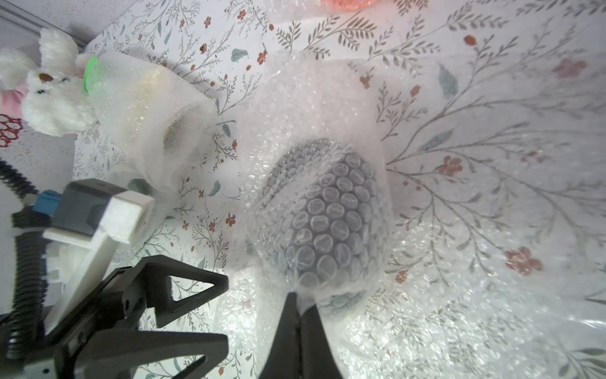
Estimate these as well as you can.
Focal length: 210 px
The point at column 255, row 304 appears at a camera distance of 25 centimeters.
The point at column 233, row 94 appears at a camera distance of 29 centimeters.
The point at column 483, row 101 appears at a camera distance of 17 centimeters.
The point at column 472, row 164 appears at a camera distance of 17 centimeters.
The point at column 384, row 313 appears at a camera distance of 19 centimeters.
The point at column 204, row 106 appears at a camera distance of 32 centimeters.
